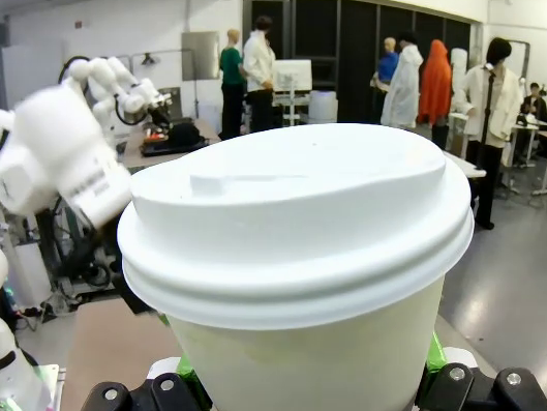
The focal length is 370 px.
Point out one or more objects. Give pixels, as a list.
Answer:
- lidded cup [300,268]

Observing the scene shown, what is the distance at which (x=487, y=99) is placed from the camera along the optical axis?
254.2 cm

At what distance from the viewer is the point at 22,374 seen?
63.8cm

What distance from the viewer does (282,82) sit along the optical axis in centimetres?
493.3

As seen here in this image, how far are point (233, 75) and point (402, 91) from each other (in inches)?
85.09

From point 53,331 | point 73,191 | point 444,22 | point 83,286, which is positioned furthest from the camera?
point 444,22

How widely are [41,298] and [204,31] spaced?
5.017 m

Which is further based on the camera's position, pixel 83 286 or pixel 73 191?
pixel 83 286

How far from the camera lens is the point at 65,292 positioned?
2.165m

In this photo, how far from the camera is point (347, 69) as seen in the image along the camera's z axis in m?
6.626

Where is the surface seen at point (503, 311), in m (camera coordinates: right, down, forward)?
(1.506, 0.680, 2.085)

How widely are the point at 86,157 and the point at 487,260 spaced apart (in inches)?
118.43

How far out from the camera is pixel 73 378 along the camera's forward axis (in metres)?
0.632

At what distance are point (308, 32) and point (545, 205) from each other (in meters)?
4.726

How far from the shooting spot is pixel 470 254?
2762 mm

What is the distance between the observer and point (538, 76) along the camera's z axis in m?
5.529

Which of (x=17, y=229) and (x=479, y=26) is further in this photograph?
(x=479, y=26)

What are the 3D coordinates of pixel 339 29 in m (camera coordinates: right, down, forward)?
(1.171, -3.211, 6.286)
